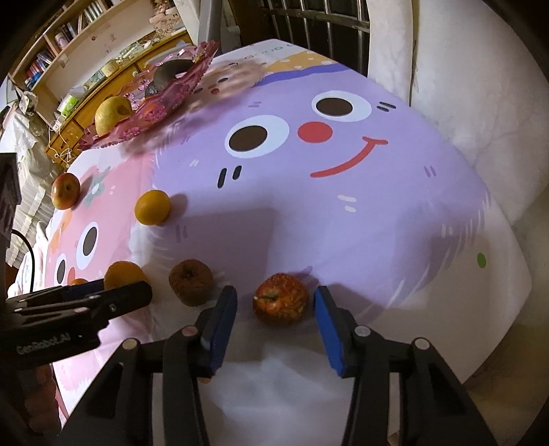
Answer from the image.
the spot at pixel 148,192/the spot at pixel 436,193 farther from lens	spot at pixel 148,192
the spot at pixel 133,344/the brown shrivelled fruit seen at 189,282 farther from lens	brown shrivelled fruit seen at 189,282
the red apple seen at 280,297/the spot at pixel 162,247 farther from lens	spot at pixel 162,247
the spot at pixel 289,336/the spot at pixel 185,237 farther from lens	spot at pixel 185,237
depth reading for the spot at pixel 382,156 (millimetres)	158
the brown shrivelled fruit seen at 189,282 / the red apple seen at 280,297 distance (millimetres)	60
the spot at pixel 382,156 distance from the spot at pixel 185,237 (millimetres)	185
